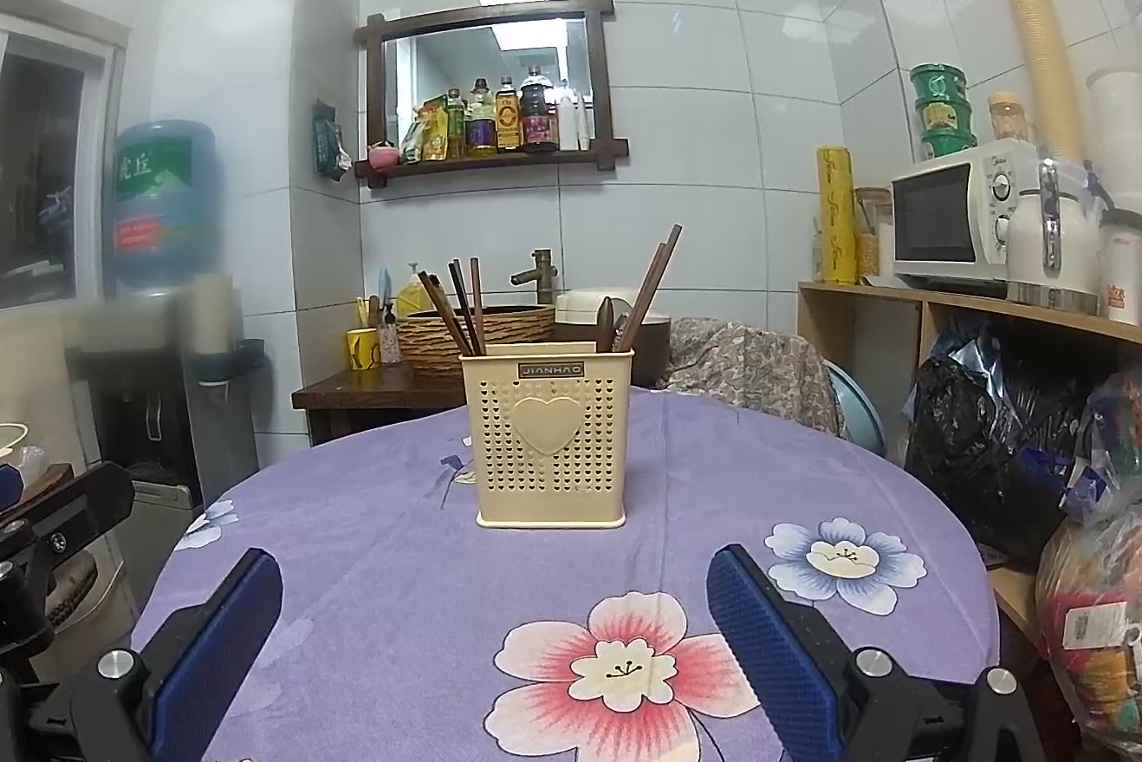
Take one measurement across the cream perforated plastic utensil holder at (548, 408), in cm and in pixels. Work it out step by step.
Real size ~ 13.0 cm
Edges: (470, 435), (626, 435)
Size in pixels = 626 - 470 = 156 px
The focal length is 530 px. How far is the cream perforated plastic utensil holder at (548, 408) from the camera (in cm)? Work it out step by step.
Distance from the camera = focal length * real size / size in pixels = 530 * 13.0 / 156 = 44.2 cm
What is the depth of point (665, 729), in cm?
22.3
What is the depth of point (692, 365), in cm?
103.9
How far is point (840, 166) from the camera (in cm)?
104.2
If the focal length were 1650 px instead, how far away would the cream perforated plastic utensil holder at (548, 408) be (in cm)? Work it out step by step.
Distance from the camera = focal length * real size / size in pixels = 1650 * 13.0 / 156 = 137.5 cm
